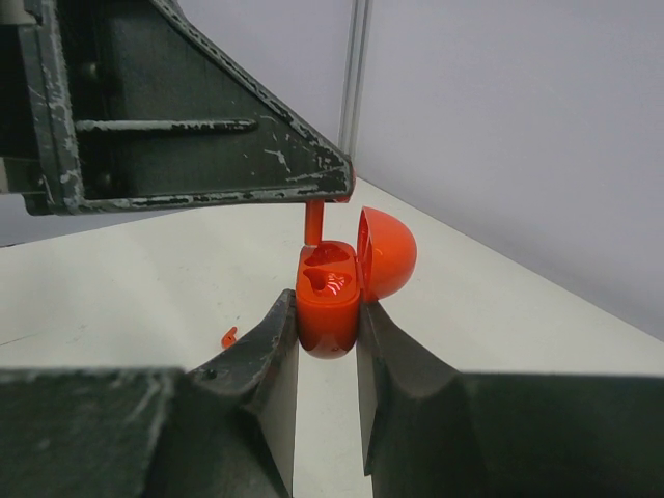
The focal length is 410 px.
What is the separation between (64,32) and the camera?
0.102 metres

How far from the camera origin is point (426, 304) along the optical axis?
526mm

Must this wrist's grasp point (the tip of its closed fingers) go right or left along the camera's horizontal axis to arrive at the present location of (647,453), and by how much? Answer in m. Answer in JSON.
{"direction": "right", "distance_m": 0.025}

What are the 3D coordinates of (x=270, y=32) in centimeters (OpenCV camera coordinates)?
(-11.3, -38.9, 71.2)

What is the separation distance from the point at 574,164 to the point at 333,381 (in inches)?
17.70

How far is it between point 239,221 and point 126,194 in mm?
562

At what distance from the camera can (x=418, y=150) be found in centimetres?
77.7

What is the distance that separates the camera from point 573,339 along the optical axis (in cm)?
49.3

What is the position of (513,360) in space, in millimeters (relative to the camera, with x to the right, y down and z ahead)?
(203, 123, 453)

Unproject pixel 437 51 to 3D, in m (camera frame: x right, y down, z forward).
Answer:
(0.178, -0.344, 0.688)

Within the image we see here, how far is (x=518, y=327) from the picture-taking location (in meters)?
0.503

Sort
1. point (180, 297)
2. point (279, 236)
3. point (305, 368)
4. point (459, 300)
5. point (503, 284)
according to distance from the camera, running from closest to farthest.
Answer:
point (305, 368) < point (180, 297) < point (459, 300) < point (503, 284) < point (279, 236)

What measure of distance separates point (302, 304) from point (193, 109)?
0.066 metres

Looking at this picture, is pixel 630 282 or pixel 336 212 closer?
pixel 630 282

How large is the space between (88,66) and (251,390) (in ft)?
0.333

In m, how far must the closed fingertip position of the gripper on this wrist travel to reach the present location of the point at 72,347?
0.381

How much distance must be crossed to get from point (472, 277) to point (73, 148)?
56.1cm

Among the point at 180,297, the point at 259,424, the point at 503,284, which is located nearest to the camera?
the point at 259,424

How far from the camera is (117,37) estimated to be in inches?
4.40

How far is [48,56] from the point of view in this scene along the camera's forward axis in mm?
100

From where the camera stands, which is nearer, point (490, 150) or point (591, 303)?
point (591, 303)

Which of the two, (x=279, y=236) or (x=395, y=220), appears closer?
(x=395, y=220)

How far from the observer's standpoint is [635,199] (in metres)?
0.514

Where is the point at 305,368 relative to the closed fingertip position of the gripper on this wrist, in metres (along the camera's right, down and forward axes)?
(-0.027, 0.102, 0.265)

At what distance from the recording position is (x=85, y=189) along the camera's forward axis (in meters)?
0.108

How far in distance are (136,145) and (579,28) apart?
60.2 centimetres

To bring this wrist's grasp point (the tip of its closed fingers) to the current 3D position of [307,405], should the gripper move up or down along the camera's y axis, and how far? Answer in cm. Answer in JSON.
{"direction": "down", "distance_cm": 12.6}
